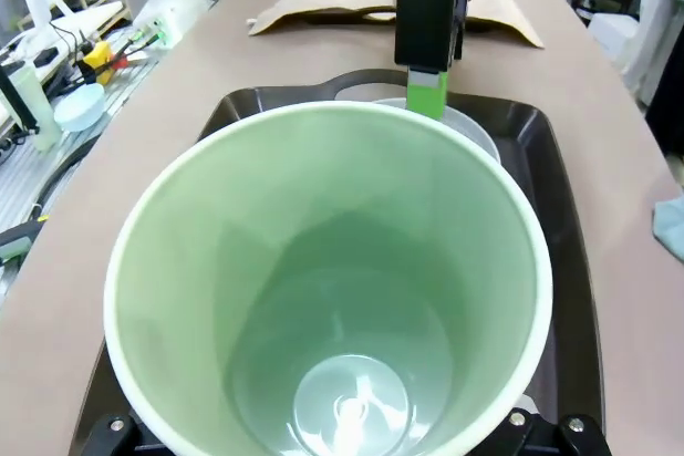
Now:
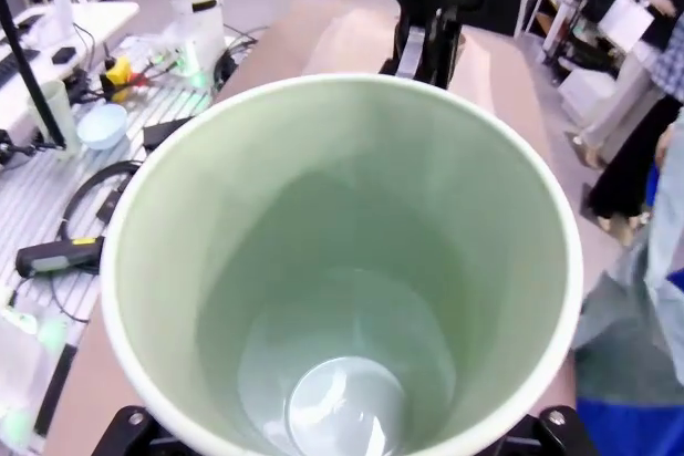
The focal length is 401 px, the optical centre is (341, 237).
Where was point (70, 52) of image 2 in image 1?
[52, 53]
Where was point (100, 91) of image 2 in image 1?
[80, 79]
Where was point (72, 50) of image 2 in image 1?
[54, 50]
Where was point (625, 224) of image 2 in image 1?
[681, 163]
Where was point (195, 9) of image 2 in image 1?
out of view
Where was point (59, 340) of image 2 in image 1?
hidden
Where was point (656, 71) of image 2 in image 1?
out of view
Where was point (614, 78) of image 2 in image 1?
[635, 17]
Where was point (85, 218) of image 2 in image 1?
[58, 198]
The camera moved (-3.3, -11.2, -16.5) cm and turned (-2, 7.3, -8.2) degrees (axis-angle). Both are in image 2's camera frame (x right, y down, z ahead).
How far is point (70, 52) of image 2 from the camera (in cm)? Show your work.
In image 1: (52, 53)
Lens distortion: too large to triangulate
Depth by eye ≈ 79.1 cm
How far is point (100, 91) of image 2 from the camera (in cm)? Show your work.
In image 1: (80, 79)
Lens distortion: too large to triangulate
Depth by eye ≈ 76.6 cm
